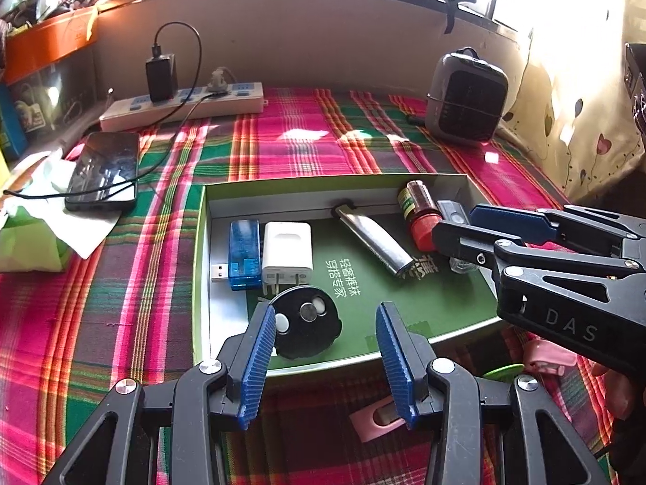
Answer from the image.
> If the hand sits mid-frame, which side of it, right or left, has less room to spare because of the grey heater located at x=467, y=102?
Right
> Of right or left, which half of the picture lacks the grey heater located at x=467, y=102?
Left
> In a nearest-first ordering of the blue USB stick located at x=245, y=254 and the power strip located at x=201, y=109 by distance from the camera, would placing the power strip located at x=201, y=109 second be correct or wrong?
Correct
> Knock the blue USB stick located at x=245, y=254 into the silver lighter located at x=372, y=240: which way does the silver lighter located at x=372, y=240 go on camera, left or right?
Right
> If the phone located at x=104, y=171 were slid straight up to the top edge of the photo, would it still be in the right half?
No
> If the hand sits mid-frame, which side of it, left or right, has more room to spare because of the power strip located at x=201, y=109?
Right
